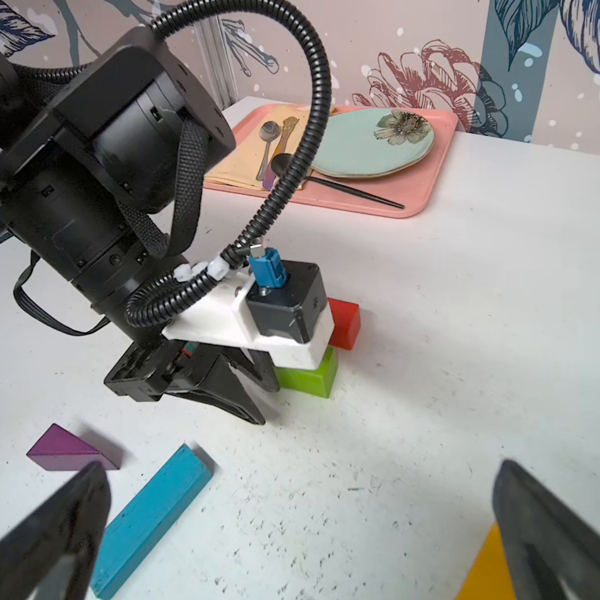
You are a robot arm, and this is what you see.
How far does the TCP still need to travel forward to reach the level of the green block located at (314, 382)?
roughly 18 cm

How far does the TCP still need to travel forward to reach the level of the red block located at (344, 311)?
roughly 23 cm

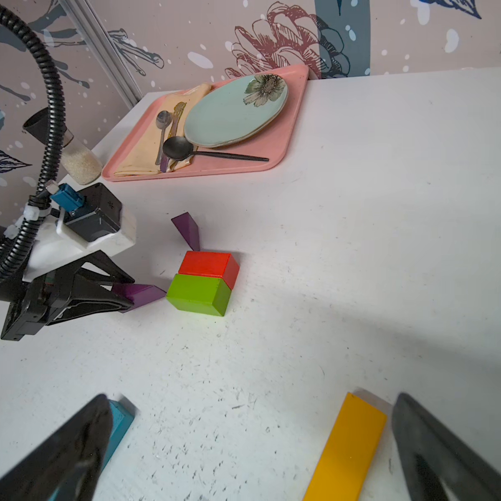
How far does the TCP still need to travel forward to reach the level of the yellow bar located at (342, 470)?
roughly 4 cm

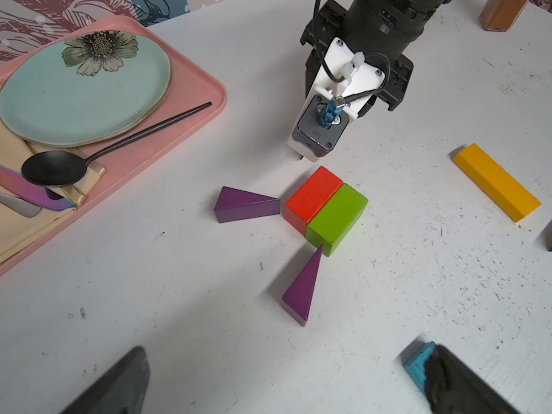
How far does the TCP still need to travel forward to reach the level of the yellow bar located at (496, 182)?
roughly 22 cm

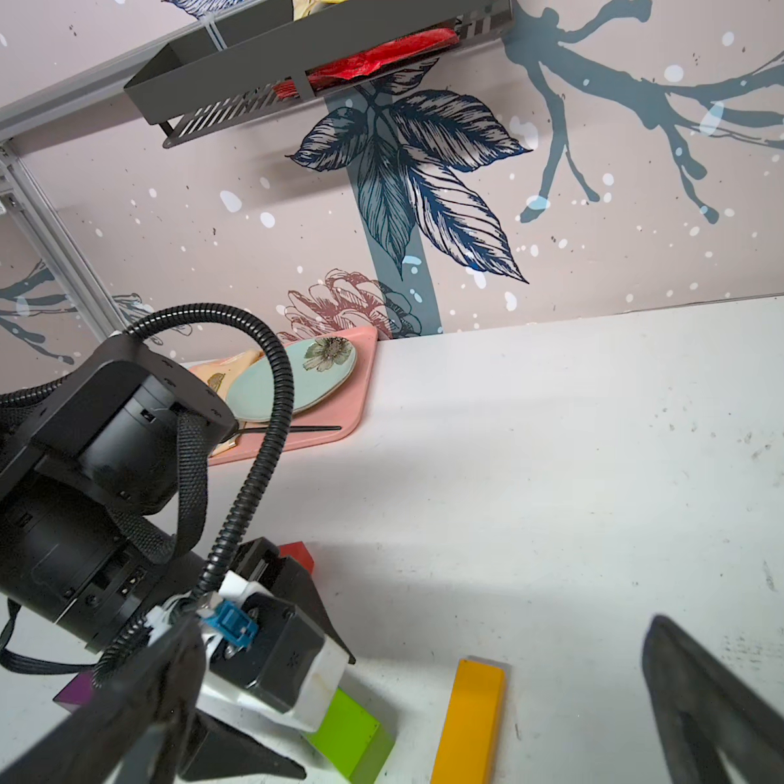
How far does the TCP still need to travel forward to reach the level of the green block located at (351, 739)?
roughly 8 cm

